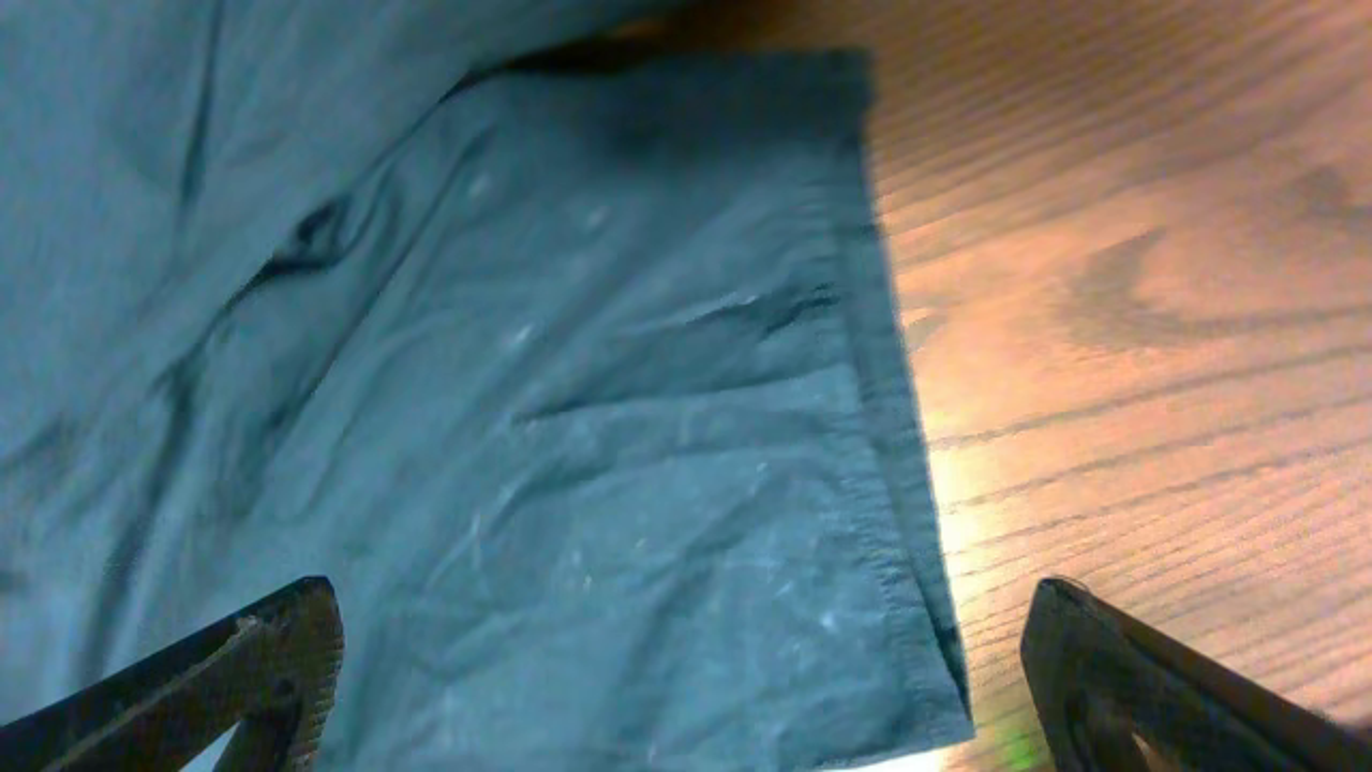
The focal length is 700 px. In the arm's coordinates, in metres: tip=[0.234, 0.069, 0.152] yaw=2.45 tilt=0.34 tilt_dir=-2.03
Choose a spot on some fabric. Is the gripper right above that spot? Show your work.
Fabric: pixel (451, 342)
Going straight down, the gripper lands at: (718, 435)
Offset right in the image ≈ -0.101 m
Offset up in the image ≈ 0.034 m
Image right, in the arm's axes = (cos(yaw), sin(yaw)) = (cos(2.45), sin(2.45)) = (-0.770, 0.638)
Image up, in the arm's axes = (-sin(yaw), cos(yaw)) = (-0.638, -0.770)
Move = offset right × image right + offset up × image up = -0.101 × (-0.770, 0.638) + 0.034 × (-0.638, -0.770) = (0.056, -0.091) m
New position = tip + move = (0.234, 0.069) + (0.056, -0.091) = (0.290, -0.022) m
Length of the move = √(0.056² + (-0.091)²) = 0.107 m
Lined up (within 0.02 m)? 0.107 ≥ 0.02, so no
